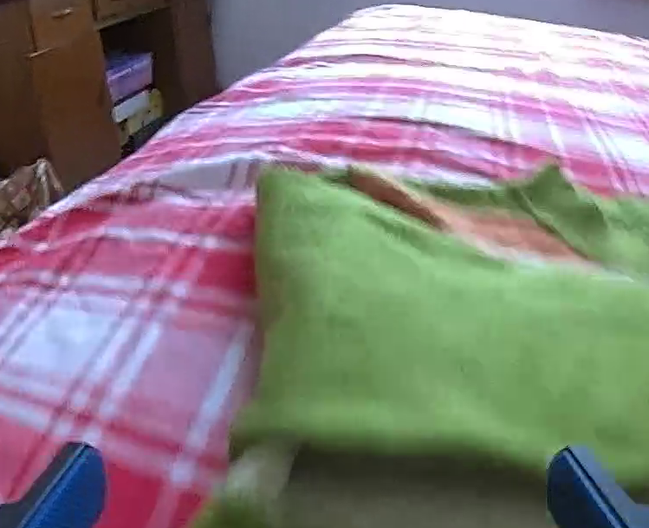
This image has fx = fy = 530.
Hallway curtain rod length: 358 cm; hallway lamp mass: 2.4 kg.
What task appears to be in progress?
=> Handling or folding a cloth item
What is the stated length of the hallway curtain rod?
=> 358 cm
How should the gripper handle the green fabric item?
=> Grasp it gently by an edge and move it slowly so that it does not bunch up.
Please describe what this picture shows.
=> A green cloth item lies on a bed with a red and white plaid cover, with brown wooden furniture in the background and two blue gripper tips at the lower edge.
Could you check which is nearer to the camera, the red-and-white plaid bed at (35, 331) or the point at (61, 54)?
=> That would be the red-and-white plaid bed.
